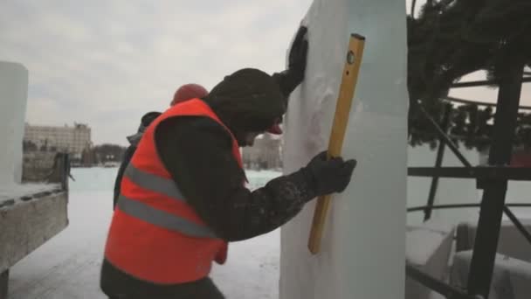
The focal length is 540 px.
Prompt: Need to know how long the orange safety vest is before moving on.
A: 0.52 m
B: 1.18 m
C: 0.78 m
D: 0.34 m
Response: A

Prompt: As seen in the photo, which lies farther from the camera: the black glove at 294,64 or the orange safety vest?
A: the orange safety vest
B: the black glove
Response: B

Prompt: Quick question, how long is the black glove at 294,64?
A: 0.30 m
B: 0.18 m
C: 0.07 m
D: 0.11 m
Response: A

